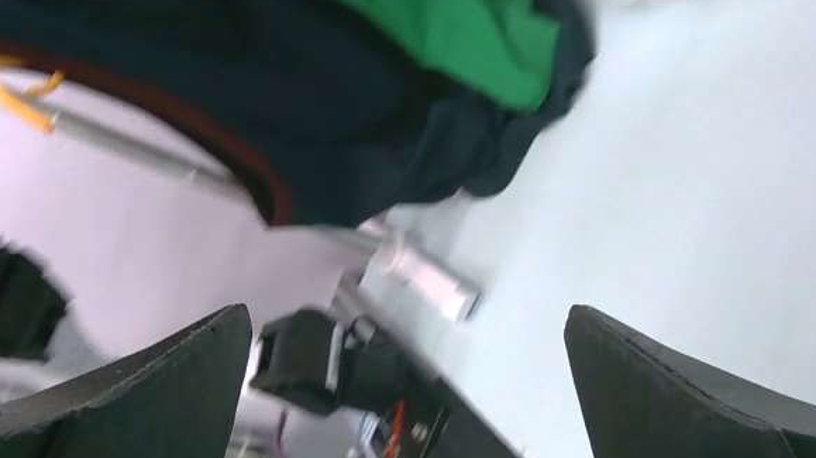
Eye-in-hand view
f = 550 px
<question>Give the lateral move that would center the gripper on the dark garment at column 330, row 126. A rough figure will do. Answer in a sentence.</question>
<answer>With respect to the gripper tips, the lateral displacement of the dark garment at column 330, row 126 is 8 cm left.</answer>
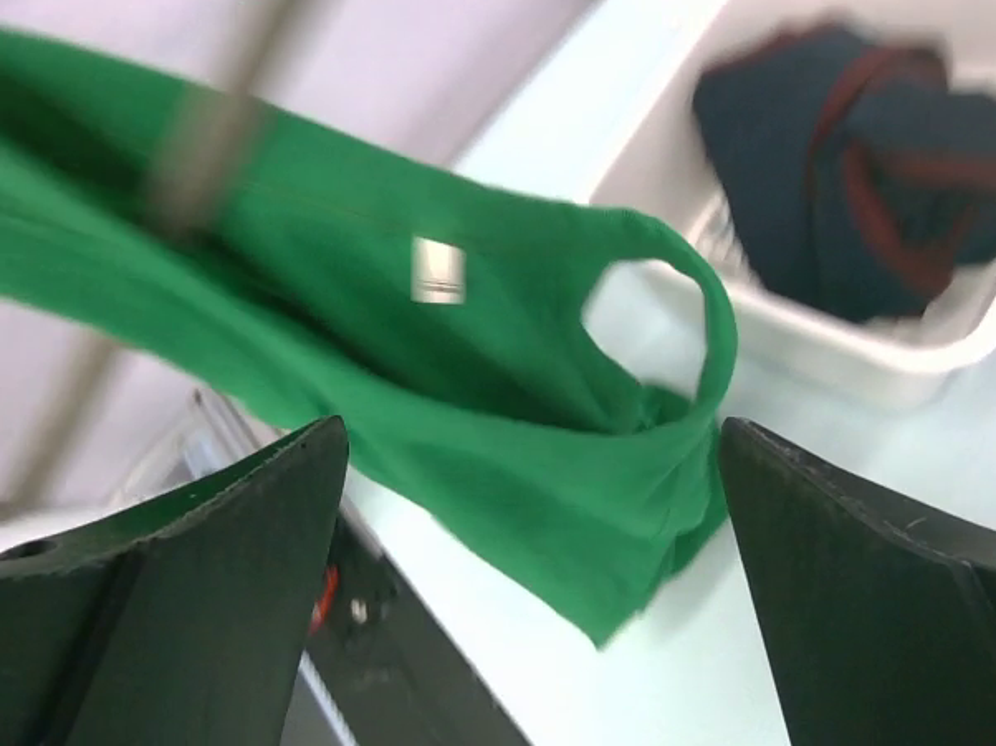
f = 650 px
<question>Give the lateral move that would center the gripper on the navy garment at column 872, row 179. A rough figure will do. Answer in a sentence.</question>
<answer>With respect to the gripper tips, the lateral displacement of the navy garment is 24 cm right.</answer>
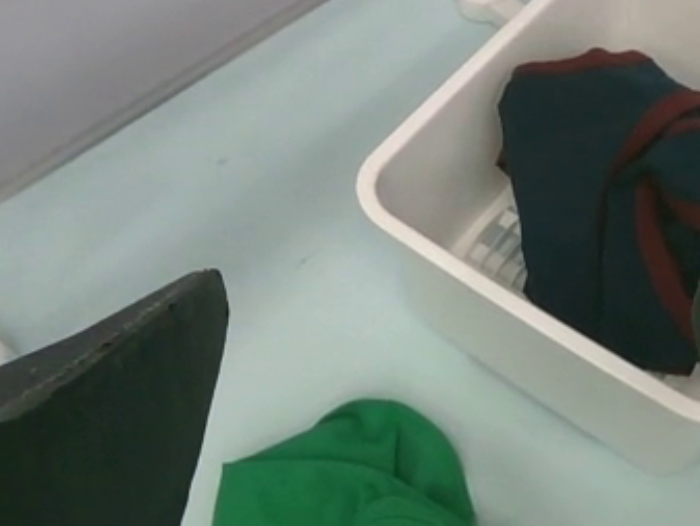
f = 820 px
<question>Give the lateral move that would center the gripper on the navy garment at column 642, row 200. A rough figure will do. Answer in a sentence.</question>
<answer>With respect to the gripper tips, the lateral displacement of the navy garment at column 642, row 200 is 12 cm right.</answer>
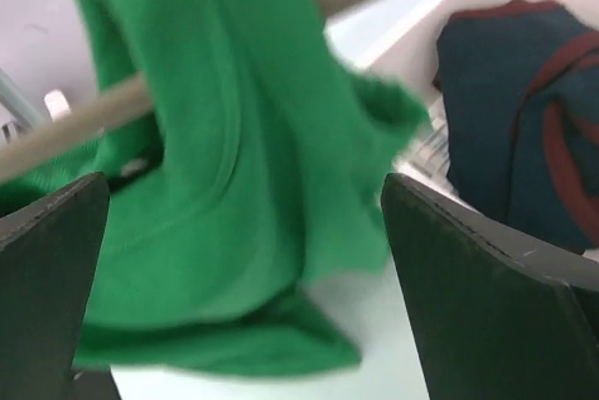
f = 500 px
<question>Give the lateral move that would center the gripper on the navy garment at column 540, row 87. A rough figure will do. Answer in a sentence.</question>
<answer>With respect to the gripper tips, the lateral displacement of the navy garment is 26 cm right.</answer>
